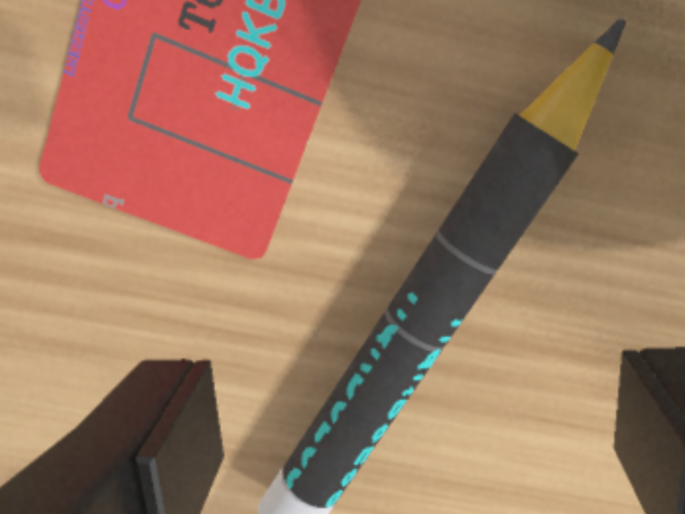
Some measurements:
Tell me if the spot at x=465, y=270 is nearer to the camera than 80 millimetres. No.
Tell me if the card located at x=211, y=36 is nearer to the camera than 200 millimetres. Yes.
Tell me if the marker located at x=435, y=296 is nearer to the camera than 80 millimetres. No.
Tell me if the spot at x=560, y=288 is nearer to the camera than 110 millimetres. No.
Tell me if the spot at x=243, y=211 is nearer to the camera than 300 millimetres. Yes.
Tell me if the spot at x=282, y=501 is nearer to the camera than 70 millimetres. No.
